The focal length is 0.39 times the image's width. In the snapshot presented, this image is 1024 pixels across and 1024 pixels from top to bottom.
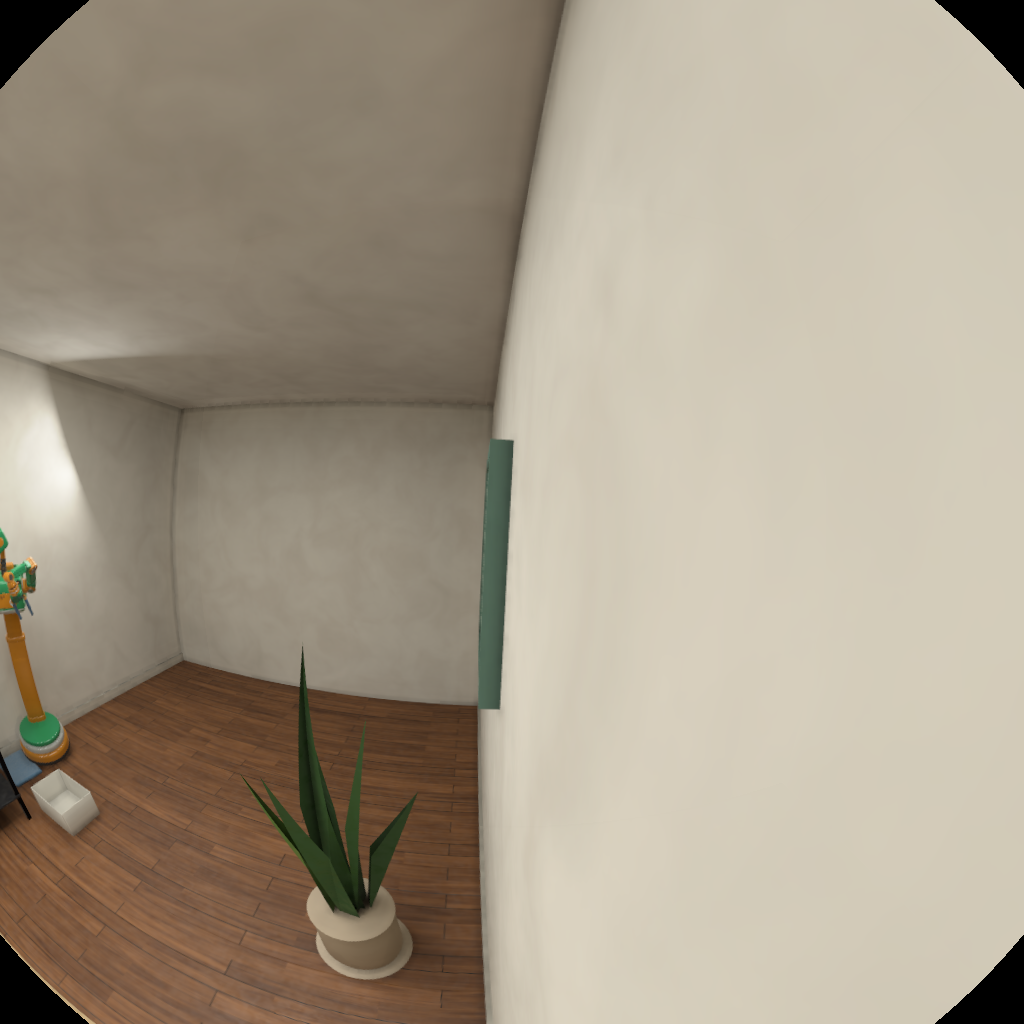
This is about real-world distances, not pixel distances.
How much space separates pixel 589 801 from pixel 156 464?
167.84 inches

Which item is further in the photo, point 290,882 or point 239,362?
point 239,362

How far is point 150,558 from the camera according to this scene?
2648mm

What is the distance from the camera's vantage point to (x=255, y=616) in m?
3.082

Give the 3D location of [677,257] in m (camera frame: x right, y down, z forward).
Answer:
(0.060, -0.092, 0.116)

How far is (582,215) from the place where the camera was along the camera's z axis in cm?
25.5

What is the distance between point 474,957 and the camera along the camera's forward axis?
2.808ft

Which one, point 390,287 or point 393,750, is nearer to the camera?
point 390,287

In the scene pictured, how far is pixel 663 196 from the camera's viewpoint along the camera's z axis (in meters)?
0.119

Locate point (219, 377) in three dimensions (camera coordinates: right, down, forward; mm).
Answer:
(-2111, -971, 2236)

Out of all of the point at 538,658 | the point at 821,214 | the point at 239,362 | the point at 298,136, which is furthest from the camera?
the point at 239,362

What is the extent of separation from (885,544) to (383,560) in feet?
10.993

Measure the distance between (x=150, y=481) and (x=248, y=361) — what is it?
6.296 ft

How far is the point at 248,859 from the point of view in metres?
1.106

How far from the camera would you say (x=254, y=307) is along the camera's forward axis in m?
1.363

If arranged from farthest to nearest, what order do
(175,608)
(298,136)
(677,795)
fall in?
(175,608), (298,136), (677,795)

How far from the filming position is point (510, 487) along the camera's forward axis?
856 mm

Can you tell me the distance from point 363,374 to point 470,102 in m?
2.119

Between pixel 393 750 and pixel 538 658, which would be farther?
pixel 393 750

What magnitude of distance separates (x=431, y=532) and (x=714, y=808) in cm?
320.9

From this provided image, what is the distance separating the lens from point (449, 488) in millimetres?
3212

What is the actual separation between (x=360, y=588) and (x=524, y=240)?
2.970 m

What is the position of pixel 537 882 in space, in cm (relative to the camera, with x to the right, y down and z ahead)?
(2.5, 35.9, 26.9)
